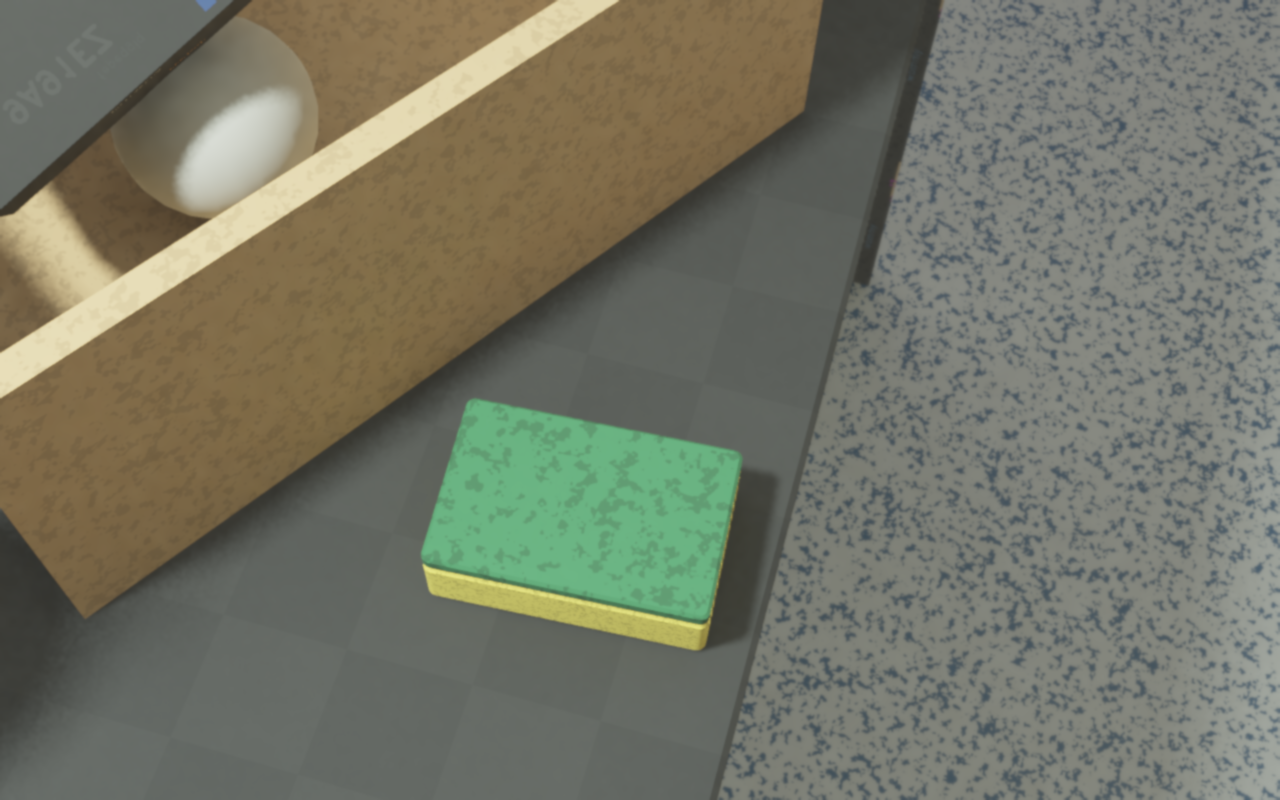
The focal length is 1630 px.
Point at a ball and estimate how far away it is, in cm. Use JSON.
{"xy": [221, 123], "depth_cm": 50.7}
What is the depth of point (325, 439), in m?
0.516
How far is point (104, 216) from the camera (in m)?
0.558
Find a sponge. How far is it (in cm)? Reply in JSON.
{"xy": [583, 523], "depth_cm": 47.9}
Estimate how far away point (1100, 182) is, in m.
1.698
